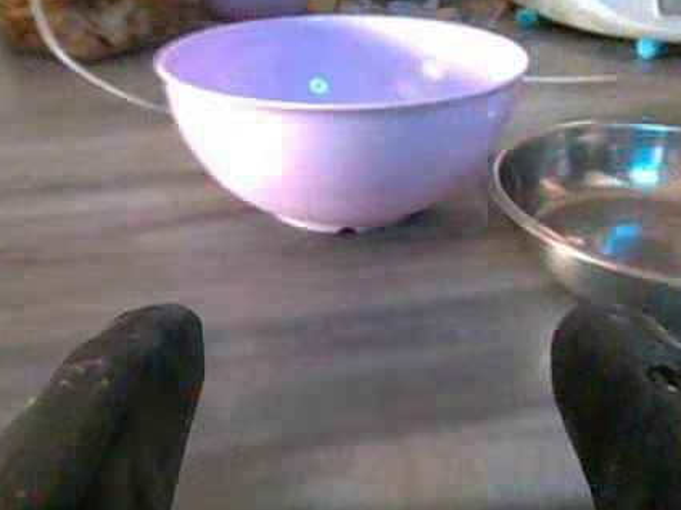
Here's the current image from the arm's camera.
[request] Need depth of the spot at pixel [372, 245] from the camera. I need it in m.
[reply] roughly 0.260 meters
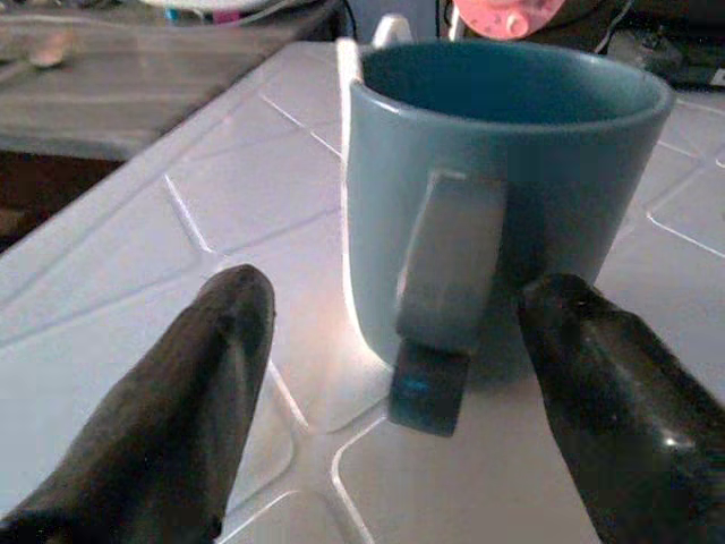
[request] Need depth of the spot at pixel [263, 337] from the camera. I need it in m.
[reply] roughly 0.092 meters
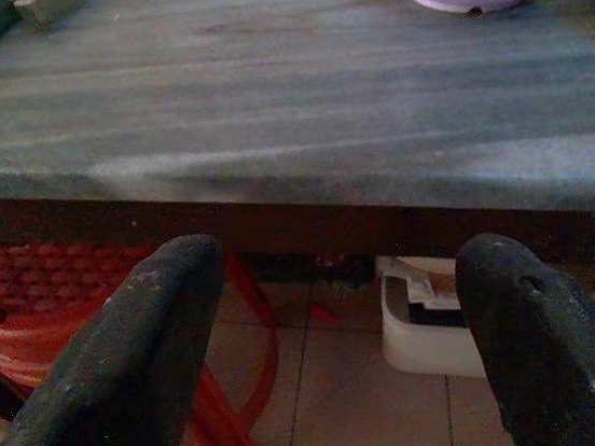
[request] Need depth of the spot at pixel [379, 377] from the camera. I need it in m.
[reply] roughly 0.833 meters
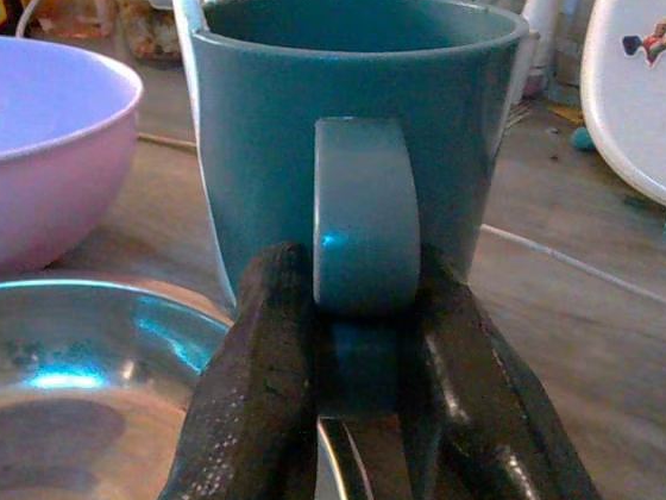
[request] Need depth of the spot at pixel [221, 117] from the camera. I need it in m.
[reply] roughly 0.099 meters
